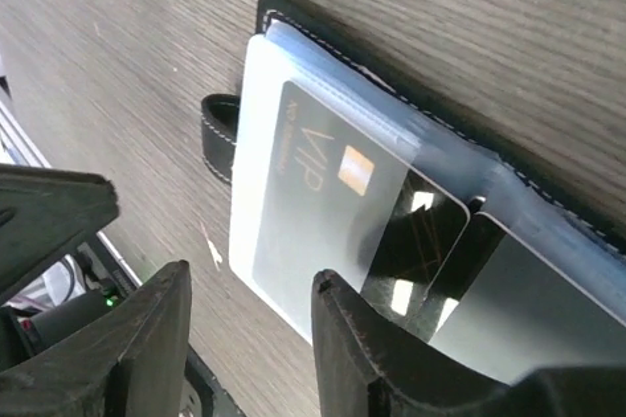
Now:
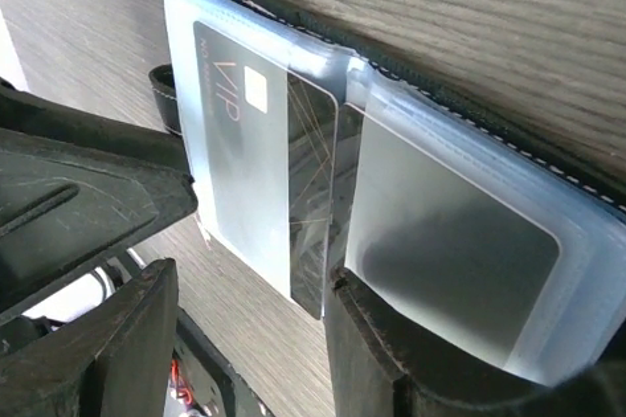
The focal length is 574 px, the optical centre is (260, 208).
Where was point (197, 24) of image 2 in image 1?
[290, 85]
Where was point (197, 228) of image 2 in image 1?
[208, 248]
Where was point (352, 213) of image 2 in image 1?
[453, 307]
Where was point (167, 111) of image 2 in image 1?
[211, 146]
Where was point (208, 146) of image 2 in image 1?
[265, 201]
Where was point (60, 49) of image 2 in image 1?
[53, 23]
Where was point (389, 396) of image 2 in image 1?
on the gripper
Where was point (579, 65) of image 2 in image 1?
out of view
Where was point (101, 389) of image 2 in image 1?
on the gripper
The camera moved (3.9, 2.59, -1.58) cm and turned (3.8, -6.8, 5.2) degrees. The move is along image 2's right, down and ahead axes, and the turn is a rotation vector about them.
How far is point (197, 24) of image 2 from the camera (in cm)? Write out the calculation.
Match in image 1: (290, 85)
Lens distortion: small
Without the rotation = (290, 85) rotated by (-3.8, 6.8, -5.2) degrees = (349, 118)
Shift in x = 349 − 197 = 152 px
Pixels from centre = 349 − 260 = 89 px
Depth = (focal length × move right − pixels from centre × move ahead) ÷ shift = (574 × 3.9 − 89 × (-1.58)) ÷ 152 = (2238.6 − (-140.62)) ÷ 152 = 2379.22 ÷ 152 = 15.7 cm
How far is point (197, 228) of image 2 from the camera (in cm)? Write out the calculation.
Match in image 1: (208, 248)
Lens distortion: small
Without the rotation = (208, 248) rotated by (-3.8, 6.8, -5.2) degrees = (282, 288)
Shift in x = 282 − 197 = 85 px
Pixels from centre = 282 − 260 = 22 px
Depth = (focal length × move right − pixels from centre × move ahead) ÷ shift = (574 × 3.9 − 22 × (-1.58)) ÷ 85 = (2238.6 − (-34.76)) ÷ 85 = 2273.36 ÷ 85 = 26.7 cm
